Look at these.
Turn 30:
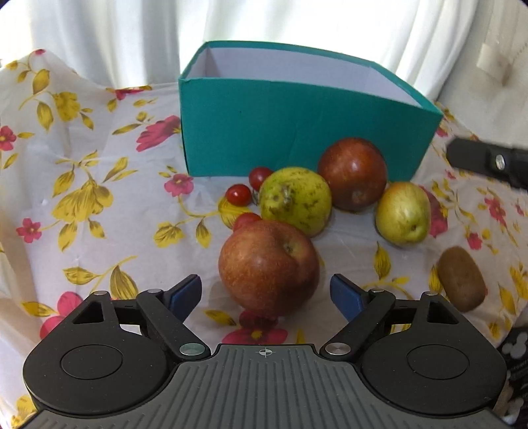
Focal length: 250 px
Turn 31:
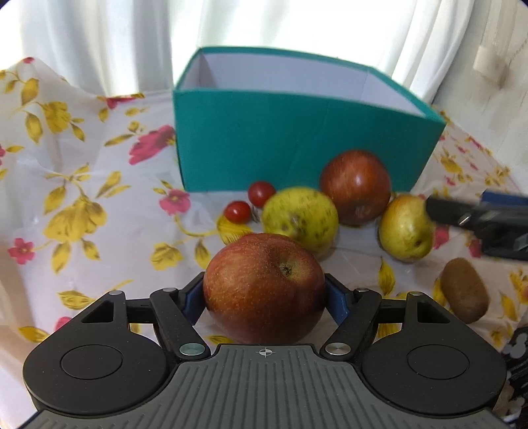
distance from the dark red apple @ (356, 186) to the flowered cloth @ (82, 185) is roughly 29.7 centimeters
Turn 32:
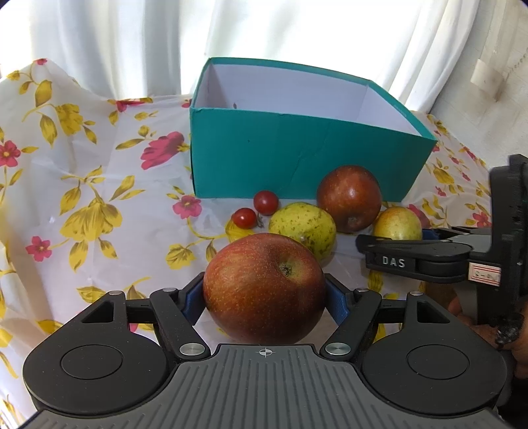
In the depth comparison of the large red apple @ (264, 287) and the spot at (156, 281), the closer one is the large red apple @ (264, 287).
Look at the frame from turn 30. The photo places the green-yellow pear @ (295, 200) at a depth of 17.4 centimeters.
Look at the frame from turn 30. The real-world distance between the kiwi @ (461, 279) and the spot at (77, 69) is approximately 69.0 centimeters.
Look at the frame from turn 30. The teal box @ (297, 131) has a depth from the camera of 22.6 centimeters.
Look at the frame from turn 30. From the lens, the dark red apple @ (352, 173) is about 20.8 centimeters away.
